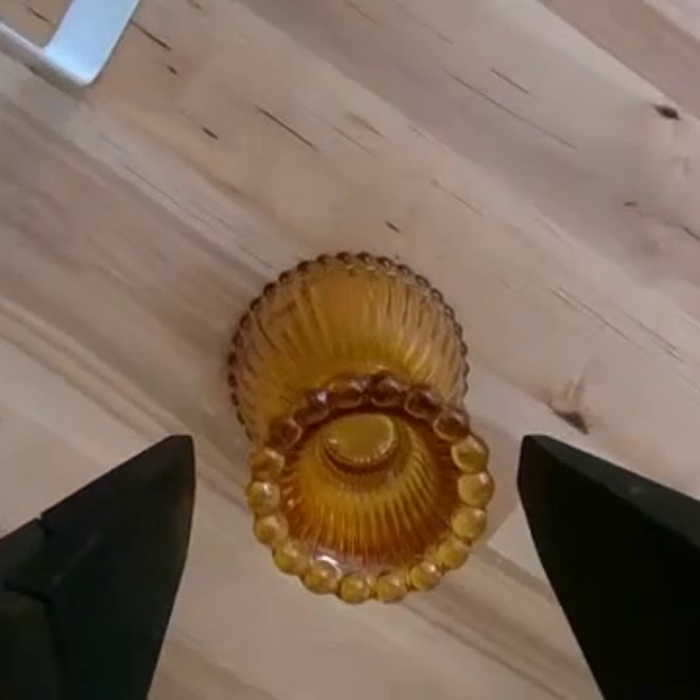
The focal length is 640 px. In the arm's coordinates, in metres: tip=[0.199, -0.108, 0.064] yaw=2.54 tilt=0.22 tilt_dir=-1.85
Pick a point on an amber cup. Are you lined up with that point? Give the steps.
Amber cup: pixel (368, 489)
Spot straight below the gripper: (372, 444)
Offset right in the image ≈ -0.001 m
Offset up in the image ≈ -0.008 m
Image right, in the arm's axes = (cos(yaw), sin(yaw)) = (cos(2.54), sin(2.54)) = (-0.824, 0.566)
Image up, in the arm's axes = (-sin(yaw), cos(yaw)) = (-0.566, -0.824)
Move = offset right * image right + offset up * image up = -0.001 * (-0.824, 0.566) + (-0.008) * (-0.566, -0.824) = (0.005, 0.006) m
New position = tip + move = (0.199, -0.108) + (0.005, 0.006) = (0.204, -0.102) m
Distance to move = sqrt(0.005^2 + 0.006^2) = 0.008 m
Lined up (within 0.02 m)? 0.008 < 0.02, so yes
